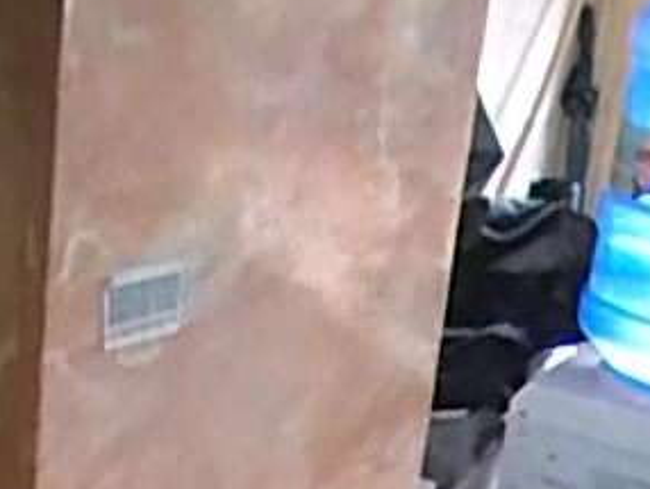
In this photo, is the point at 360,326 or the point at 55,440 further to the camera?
the point at 360,326

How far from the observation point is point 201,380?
729 mm

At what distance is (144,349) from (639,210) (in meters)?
0.706

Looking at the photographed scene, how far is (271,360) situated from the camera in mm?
781

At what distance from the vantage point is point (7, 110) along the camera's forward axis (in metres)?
0.617

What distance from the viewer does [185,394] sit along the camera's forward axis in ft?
2.362

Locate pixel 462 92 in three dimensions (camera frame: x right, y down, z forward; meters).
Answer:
(0.097, -0.107, 0.942)

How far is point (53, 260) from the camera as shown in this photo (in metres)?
0.615

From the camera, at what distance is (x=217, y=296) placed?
716 millimetres

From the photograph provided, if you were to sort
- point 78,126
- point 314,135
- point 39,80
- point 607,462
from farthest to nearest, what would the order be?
point 607,462 > point 314,135 > point 78,126 > point 39,80

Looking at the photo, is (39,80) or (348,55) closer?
(39,80)

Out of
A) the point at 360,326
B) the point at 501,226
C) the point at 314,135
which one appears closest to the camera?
the point at 314,135

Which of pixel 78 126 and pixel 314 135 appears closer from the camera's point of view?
pixel 78 126

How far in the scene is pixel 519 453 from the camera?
1391mm

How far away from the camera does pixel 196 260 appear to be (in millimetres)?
694

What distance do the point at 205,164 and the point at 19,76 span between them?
0.234 m

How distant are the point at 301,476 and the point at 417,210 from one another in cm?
19.8

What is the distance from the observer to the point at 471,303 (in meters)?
1.456

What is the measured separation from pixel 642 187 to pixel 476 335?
0.236 m

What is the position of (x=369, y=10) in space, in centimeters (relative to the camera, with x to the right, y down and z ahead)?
(2.7, -14.3, 81.8)

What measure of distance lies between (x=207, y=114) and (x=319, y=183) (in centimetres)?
7.7

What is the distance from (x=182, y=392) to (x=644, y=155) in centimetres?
70.2

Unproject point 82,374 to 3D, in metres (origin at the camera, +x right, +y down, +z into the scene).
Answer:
(-0.117, 0.063, 0.643)
